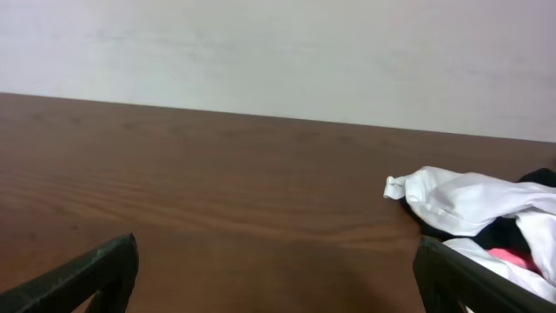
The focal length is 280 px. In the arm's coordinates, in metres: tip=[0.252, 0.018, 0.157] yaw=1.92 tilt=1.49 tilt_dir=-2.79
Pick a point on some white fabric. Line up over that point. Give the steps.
White fabric: pixel (458, 201)
Going straight down, the gripper lands: below the image
Error right in the image ≈ 0.196 m
Error up in the image ≈ 0.173 m
Image right, in the arm's axes = (cos(yaw), sin(yaw)) = (cos(1.92), sin(1.92)) = (-0.342, 0.940)
Image up, in the arm's axes = (-sin(yaw), cos(yaw)) = (-0.940, -0.342)
Move = error right · image right + error up · image up = 0.196 · (-0.342, 0.940) + 0.173 · (-0.940, -0.342) = (-0.230, 0.125) m
Goal = tip + move = (0.252, 0.018) + (-0.230, 0.125) = (0.022, 0.143) m
Distance to move = √((-0.230)² + 0.125²) = 0.262 m
Lined up to begin with (within 0.02 m)? 0.262 ≥ 0.02, so no
